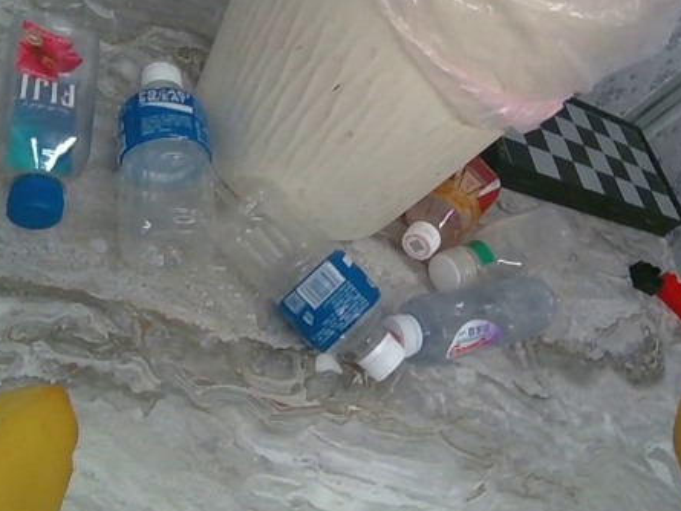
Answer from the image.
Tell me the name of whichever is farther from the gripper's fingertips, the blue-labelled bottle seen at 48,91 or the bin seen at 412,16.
blue-labelled bottle

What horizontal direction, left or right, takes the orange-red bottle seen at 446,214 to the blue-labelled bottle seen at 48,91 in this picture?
left

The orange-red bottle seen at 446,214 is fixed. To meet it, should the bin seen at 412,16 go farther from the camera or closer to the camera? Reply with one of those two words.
farther

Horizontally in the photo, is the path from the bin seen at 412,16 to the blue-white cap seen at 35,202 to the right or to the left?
left

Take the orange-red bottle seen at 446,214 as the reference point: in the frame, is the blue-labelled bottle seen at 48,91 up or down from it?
up

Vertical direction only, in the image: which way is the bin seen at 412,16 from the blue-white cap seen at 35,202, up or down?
up

